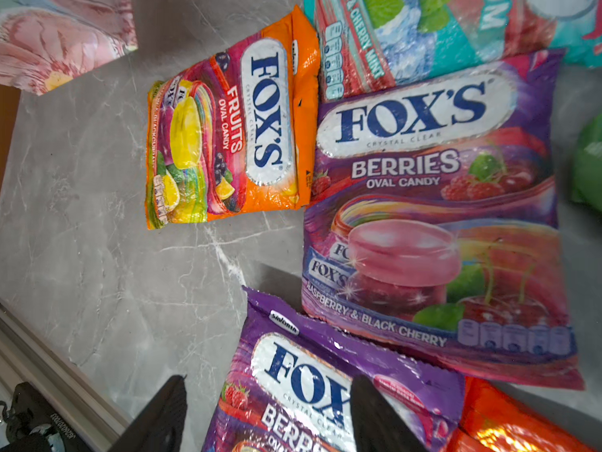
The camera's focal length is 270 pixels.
> If one arm comes in from the left edge of the photo and another from the right, which arm is nearer to the glossy orange candy packet @ (505, 447), right or left?
right
> Does a leftward nudge carry the glossy orange candy packet @ (505, 447) toward the centre or away from the centre of the image?
toward the centre
